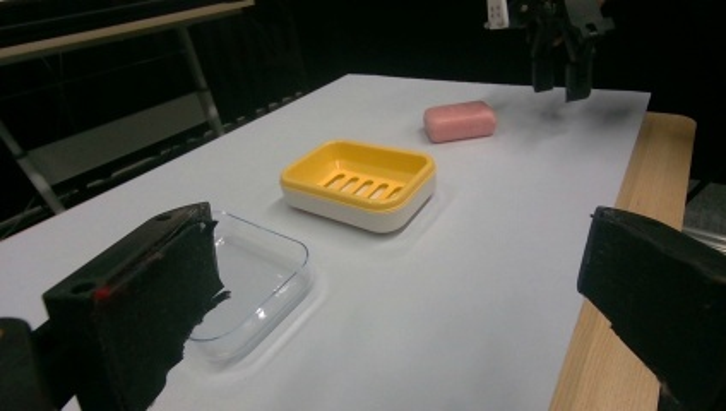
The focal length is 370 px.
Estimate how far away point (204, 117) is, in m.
1.78
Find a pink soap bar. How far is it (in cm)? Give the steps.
Position in the image: (463, 120)
Opposite edges: (425, 125), (496, 116)
Span in pixels = √((496 - 425)² + (125 - 116)²) = 72 px
Real span ≈ 8.2 cm
Distance from the camera = focal length · real span / span in pixels = 370 · 8.2 / 72 = 42.1 cm
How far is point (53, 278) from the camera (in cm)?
32.2
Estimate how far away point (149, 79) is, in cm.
172.9
